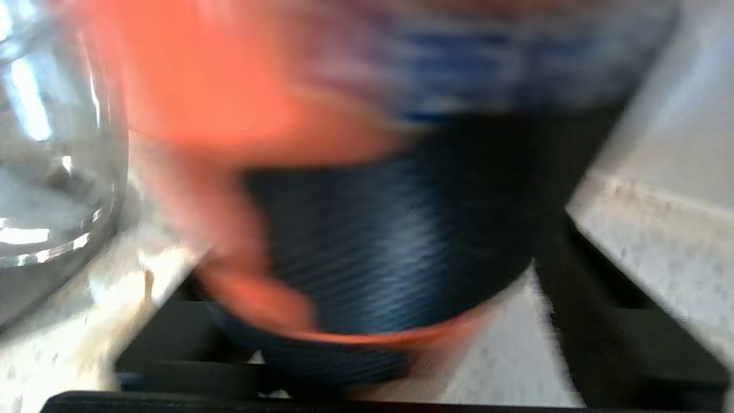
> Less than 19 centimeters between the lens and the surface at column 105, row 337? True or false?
True
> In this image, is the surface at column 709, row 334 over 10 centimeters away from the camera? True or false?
True
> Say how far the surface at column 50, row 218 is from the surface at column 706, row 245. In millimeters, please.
Straight line: 250 millimeters.
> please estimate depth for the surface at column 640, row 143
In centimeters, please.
I'd say 14.6 centimeters.
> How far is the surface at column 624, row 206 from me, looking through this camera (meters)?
Depth: 0.160 meters.
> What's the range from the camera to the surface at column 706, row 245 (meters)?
The camera is 0.154 meters from the surface at column 706, row 245.
